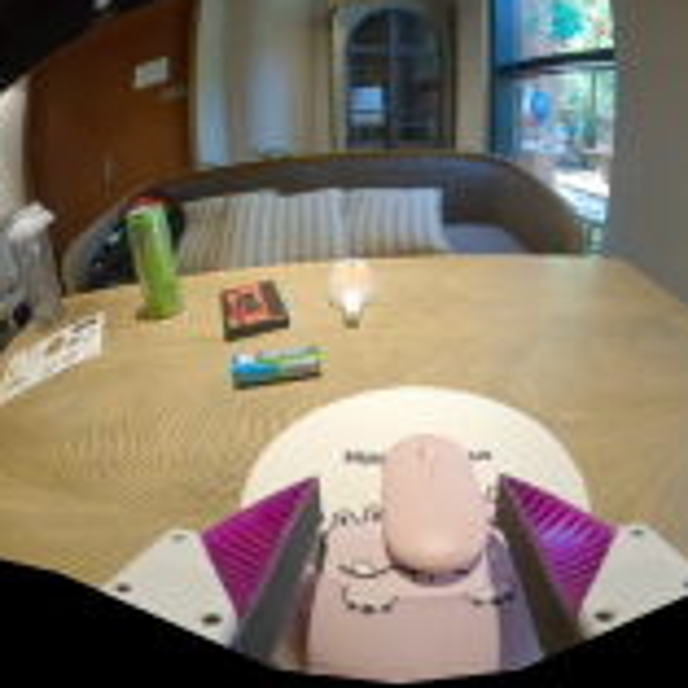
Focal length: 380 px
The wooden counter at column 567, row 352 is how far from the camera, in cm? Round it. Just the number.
35
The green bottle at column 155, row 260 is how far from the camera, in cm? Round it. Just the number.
45
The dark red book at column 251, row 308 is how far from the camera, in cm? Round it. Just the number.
45
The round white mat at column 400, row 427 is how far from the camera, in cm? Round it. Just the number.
29
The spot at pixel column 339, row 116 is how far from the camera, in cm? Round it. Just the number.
220
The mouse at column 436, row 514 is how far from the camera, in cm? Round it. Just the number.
20
